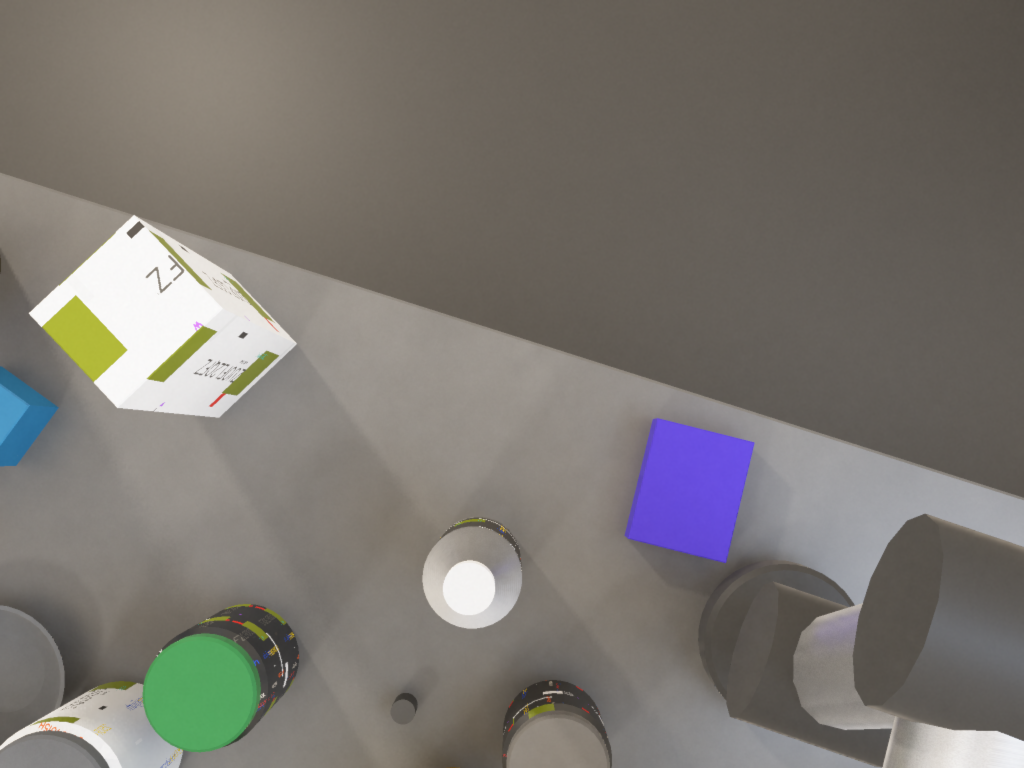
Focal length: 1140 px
How much distance separates the camera from the jar seen at (220, 677) (m)?
Close to 0.700 m.
quick check: the box seen at (689, 490) or the bottle seen at (473, 573) closer to cam?
The bottle, I think.
Find which of point (833, 687) and the cap seen at (404, 708) lies farther from the camera.
It would be the cap seen at (404, 708).
Which of these is closer to the viewer: point (165, 268) or point (567, 717)?
I'd say point (165, 268).
depth of point (553, 751)
Answer in m.
Depth: 0.726 m.
how far away is the cap seen at (404, 708) from point (72, 21)
Answer in m.
About 1.299 m, straight-line.
